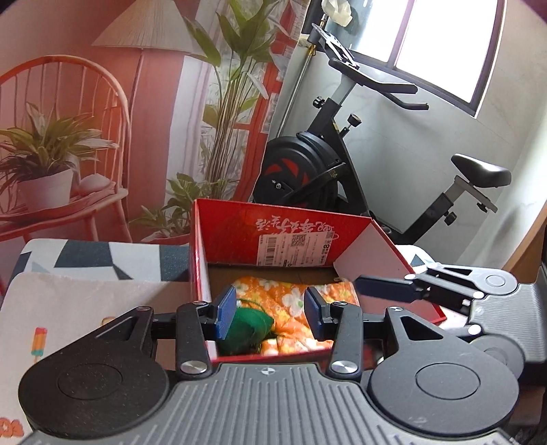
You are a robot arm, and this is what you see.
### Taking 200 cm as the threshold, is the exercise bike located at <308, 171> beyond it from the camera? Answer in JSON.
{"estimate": false}

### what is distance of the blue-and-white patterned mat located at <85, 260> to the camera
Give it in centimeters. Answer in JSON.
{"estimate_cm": 34.5}

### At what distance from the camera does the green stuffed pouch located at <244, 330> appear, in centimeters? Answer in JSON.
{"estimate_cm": 27.7}

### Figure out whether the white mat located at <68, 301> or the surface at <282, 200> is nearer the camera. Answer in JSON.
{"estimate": "white mat located at <68, 301>"}

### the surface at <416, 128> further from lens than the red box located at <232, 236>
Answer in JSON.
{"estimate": true}

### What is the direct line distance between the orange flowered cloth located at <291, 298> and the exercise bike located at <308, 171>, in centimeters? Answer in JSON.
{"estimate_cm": 81.1}

